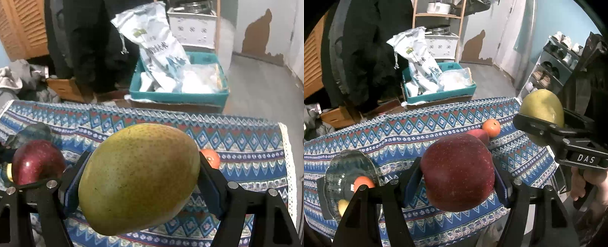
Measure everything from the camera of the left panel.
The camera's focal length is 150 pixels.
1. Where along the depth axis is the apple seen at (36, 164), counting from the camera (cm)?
10.9 centimetres.
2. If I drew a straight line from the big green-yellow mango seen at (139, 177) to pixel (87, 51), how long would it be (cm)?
62.9 centimetres.
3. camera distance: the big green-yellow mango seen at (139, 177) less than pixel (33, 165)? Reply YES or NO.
YES.
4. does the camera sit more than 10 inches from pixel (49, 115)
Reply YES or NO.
YES.
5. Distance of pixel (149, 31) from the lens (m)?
0.502 metres.
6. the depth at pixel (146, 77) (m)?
0.607 metres.
